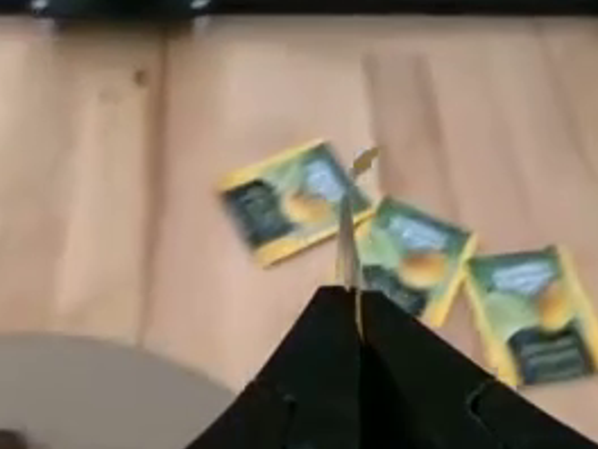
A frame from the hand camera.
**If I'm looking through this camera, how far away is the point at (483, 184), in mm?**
Approx. 457 millimeters.

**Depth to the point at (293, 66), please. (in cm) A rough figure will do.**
Approx. 50 centimeters.

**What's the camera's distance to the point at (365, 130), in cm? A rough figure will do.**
Approx. 48 centimeters.

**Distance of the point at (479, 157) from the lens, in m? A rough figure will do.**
Approx. 0.47 meters.

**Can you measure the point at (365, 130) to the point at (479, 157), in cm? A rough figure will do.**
Approx. 7 centimeters.

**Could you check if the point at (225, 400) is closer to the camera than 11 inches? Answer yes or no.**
No.

